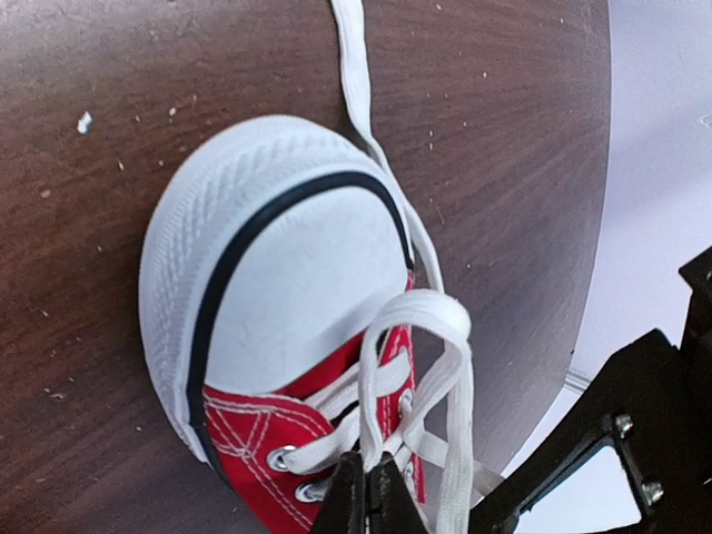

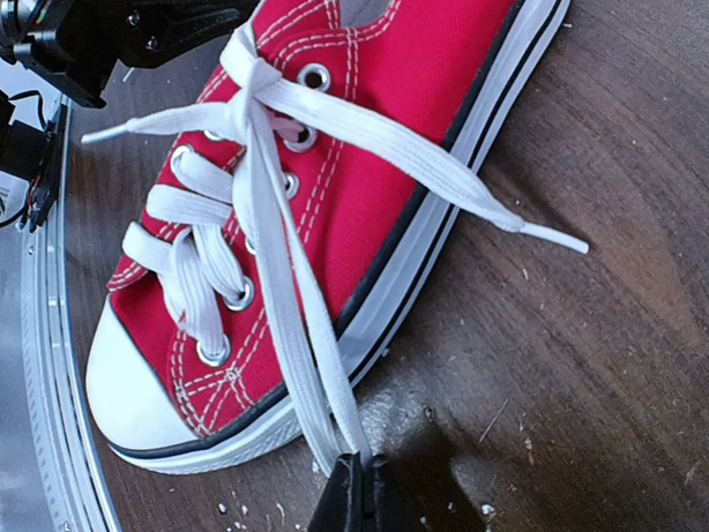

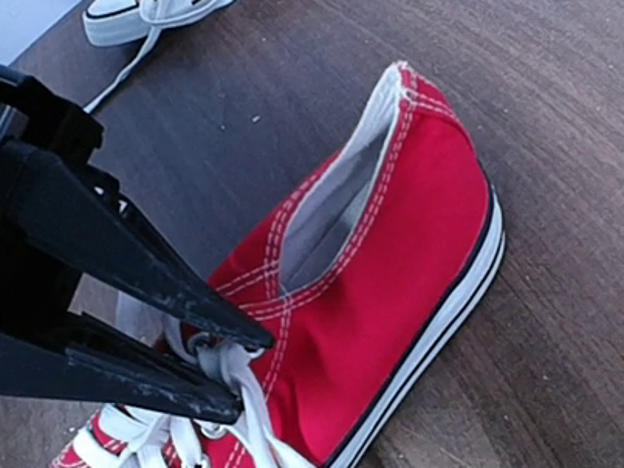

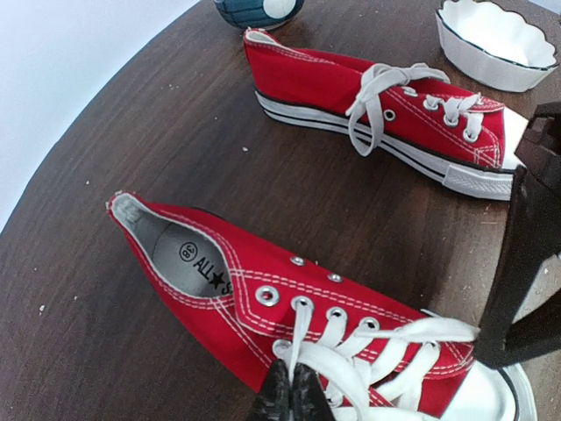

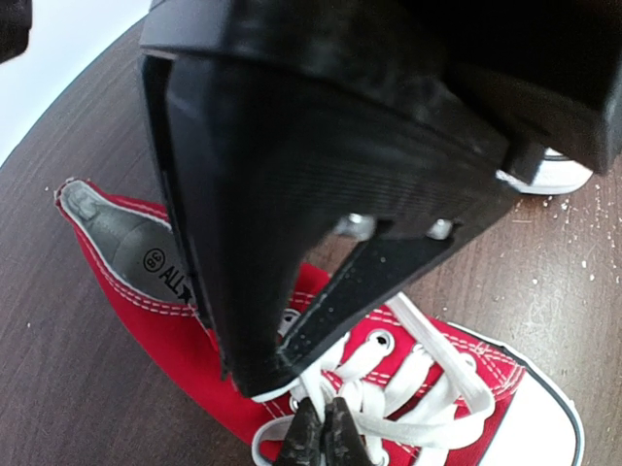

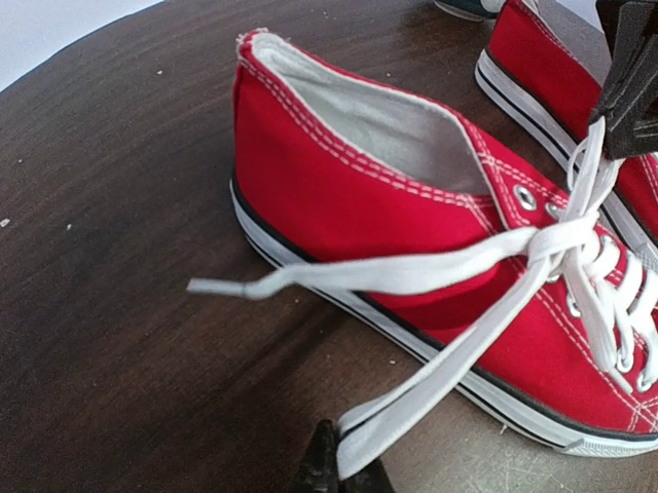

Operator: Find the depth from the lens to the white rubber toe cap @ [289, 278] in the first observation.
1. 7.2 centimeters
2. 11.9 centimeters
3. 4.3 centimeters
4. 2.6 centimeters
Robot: 1
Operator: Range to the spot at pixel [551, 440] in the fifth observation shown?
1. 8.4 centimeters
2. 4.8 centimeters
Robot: 1
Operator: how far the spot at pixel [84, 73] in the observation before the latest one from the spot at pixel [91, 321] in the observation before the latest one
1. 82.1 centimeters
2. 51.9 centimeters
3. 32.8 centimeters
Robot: 3
